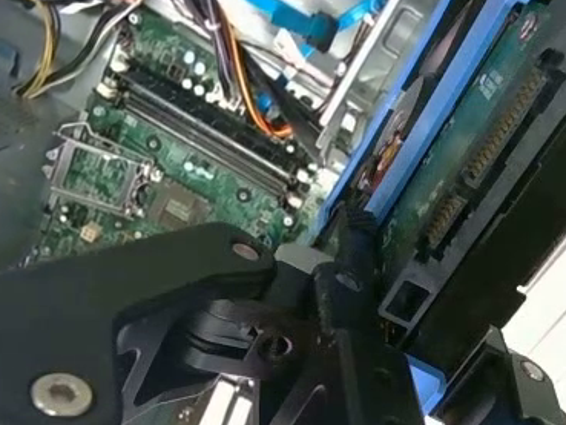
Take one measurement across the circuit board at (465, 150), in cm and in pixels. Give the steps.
True span ≈ 5.4 cm
Endpoints: (385, 280), (536, 36)
Span in the image = √((536 - 385)² + (280 - 36)²) = 287 px
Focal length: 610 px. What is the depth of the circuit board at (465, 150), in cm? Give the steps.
Depth = focal length × true span / span in the image = 610 × 5.4 / 287 = 11.5 cm
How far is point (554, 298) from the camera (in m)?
0.51
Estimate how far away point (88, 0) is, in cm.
33.6
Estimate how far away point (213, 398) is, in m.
0.53
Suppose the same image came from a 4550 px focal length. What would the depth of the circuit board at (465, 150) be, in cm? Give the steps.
Depth = focal length × true span / span in the image = 4550 × 5.4 / 287 = 85.6 cm
